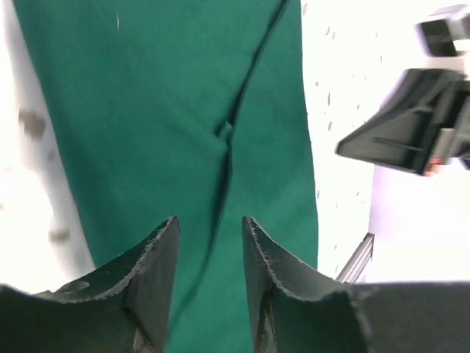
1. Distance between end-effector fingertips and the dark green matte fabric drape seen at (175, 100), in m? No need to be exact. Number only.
0.12
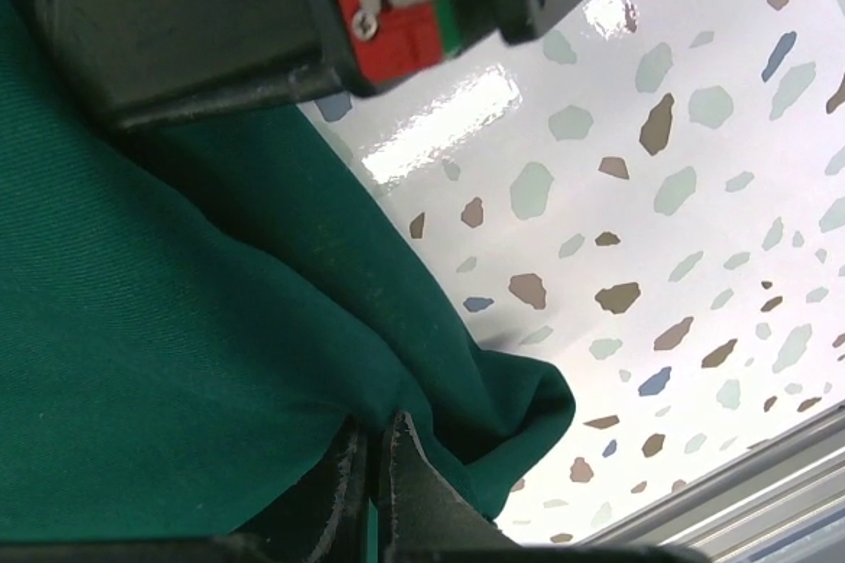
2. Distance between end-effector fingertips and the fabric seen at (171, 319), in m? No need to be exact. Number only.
0.06
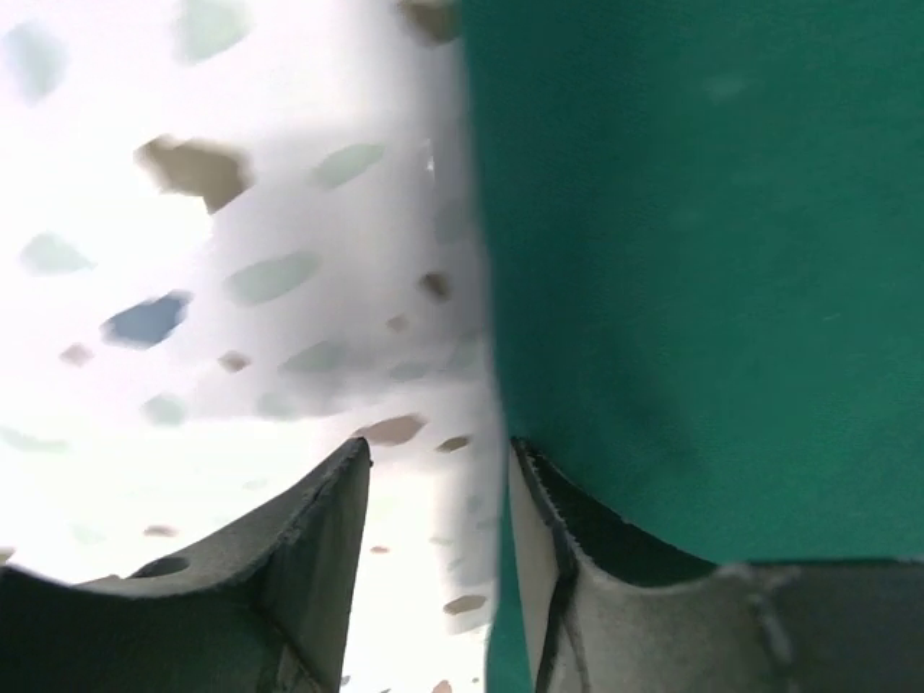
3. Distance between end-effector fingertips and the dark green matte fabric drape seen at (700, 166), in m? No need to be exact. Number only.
0.09
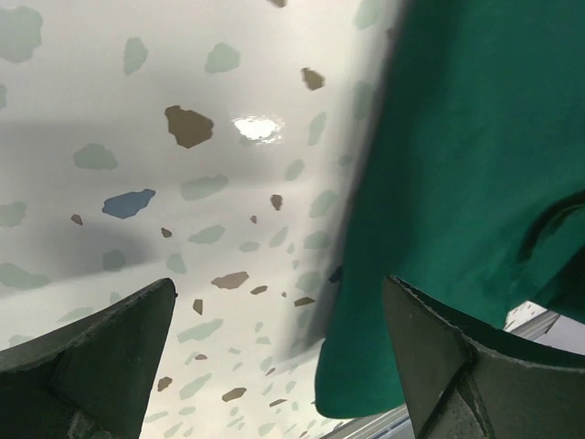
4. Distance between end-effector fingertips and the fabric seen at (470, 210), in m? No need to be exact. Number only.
0.10
